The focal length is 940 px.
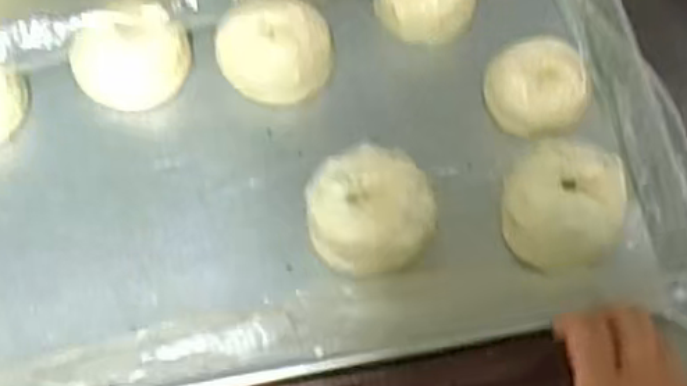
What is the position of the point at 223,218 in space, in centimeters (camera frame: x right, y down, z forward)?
(-7.4, 1.6, 59.2)

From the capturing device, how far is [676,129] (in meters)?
0.562

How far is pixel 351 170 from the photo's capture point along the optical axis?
0.545 metres

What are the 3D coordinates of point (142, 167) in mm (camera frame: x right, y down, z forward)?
(-126, -16, 610)

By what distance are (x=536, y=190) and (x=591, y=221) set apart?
37 mm

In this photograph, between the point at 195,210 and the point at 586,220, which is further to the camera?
the point at 195,210

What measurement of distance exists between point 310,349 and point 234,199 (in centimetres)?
11.5

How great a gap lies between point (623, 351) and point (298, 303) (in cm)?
18.9

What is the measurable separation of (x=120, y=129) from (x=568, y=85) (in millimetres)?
288

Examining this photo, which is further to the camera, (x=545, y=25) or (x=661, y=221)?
(x=545, y=25)

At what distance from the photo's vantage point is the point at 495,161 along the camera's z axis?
1.984 feet

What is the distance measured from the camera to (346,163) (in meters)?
0.546

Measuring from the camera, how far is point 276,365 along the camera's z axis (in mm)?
535

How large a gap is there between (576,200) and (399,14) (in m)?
0.182

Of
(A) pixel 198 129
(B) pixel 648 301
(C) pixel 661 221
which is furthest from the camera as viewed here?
(A) pixel 198 129

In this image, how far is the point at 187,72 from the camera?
0.636 meters

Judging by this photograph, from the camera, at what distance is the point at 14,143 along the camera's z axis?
62.3 centimetres

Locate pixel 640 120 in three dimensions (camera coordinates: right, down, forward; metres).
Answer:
(0.184, -0.045, 0.569)

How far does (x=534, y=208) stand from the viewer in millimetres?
533

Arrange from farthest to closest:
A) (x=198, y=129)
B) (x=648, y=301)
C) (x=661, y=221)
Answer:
(x=198, y=129) > (x=661, y=221) > (x=648, y=301)

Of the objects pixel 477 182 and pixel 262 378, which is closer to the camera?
pixel 262 378

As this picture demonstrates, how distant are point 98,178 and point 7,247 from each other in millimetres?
68

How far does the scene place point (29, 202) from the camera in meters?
0.603
